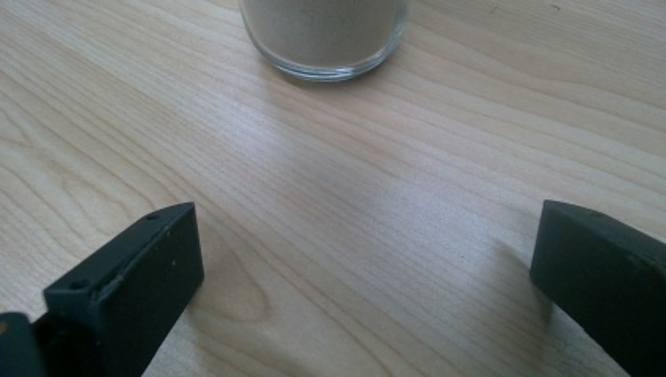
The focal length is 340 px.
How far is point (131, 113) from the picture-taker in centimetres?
12.7

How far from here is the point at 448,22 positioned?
150 millimetres

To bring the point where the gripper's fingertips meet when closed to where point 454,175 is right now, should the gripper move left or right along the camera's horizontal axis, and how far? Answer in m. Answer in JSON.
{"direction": "right", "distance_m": 0.033}

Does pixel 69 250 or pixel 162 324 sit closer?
pixel 162 324

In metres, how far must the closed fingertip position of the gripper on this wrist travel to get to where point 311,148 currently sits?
0.03

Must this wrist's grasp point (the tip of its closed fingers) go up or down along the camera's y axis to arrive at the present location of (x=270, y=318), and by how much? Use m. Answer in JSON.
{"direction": "down", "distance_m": 0.028}

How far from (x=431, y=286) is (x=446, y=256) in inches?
0.42

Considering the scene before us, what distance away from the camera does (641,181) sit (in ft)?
0.38

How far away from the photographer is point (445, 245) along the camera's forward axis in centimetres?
10.5

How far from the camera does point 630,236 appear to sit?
67 millimetres

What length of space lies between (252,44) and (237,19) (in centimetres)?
1.8

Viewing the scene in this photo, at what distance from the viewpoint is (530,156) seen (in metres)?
0.12

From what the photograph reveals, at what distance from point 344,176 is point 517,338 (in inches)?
2.72

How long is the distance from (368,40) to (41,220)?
4.82 inches

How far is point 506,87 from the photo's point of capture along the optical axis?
0.13 m

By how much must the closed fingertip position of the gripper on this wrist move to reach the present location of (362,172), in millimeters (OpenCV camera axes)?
(1, -14, 4)

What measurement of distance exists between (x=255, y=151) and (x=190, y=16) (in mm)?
81

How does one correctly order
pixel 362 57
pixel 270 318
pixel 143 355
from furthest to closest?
pixel 362 57 > pixel 270 318 > pixel 143 355

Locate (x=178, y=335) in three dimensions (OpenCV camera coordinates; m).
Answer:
(-0.042, 0.040, 0.094)

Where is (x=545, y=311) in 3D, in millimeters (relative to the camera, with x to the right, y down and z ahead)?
(61, 35, 97)

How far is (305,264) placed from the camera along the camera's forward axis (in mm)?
102

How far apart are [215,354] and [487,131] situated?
0.12 metres

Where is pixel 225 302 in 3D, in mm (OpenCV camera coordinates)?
(-30, 32, 97)

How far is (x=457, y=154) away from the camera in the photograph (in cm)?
12.0

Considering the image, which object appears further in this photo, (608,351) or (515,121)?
(515,121)

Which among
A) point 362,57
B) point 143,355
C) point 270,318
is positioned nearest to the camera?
point 143,355
